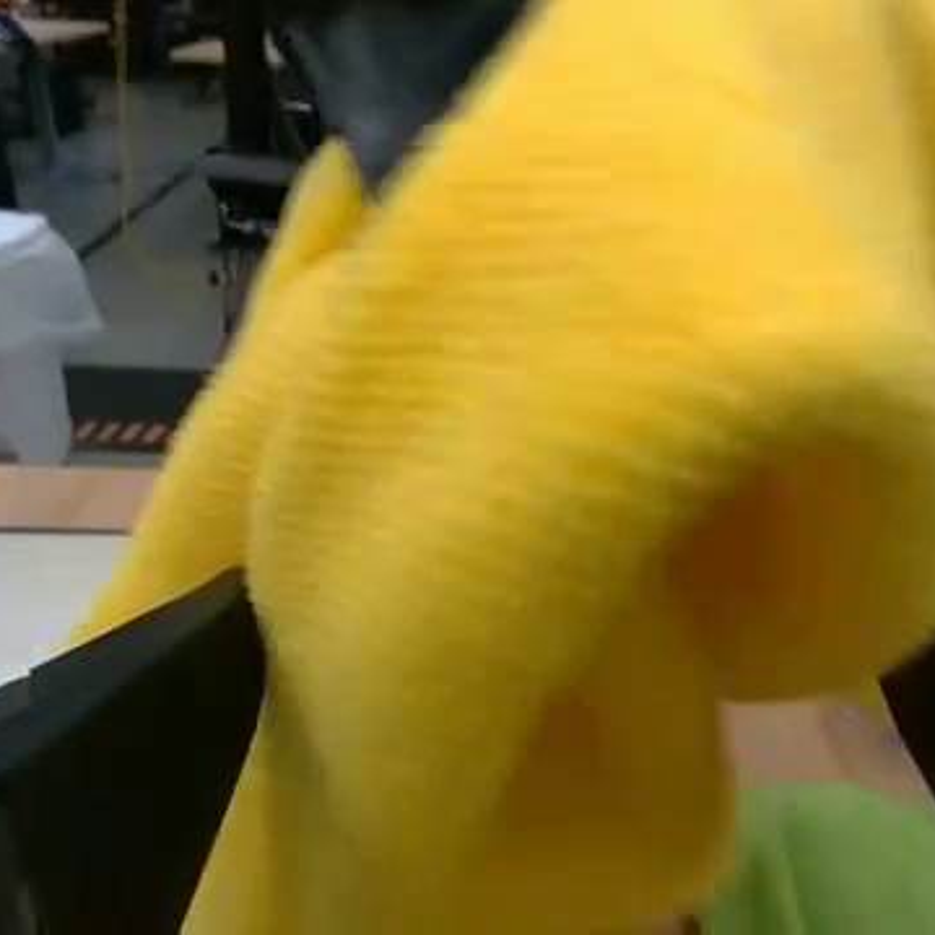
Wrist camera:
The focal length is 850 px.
Looking at the green towel seen at (853, 868), would the yellow towel seen at (645, 411) have to come closer to the camera or go farther from it to end up there? -> farther
With the green towel seen at (853, 868) as the goal, is the required motion of the yellow towel seen at (645, 411) to the left or to the right in the image? -> right
In the wrist camera image, which vertical direction is the green towel seen at (853, 868) from the yellow towel seen at (645, 411)? Reply with down or up. -> down
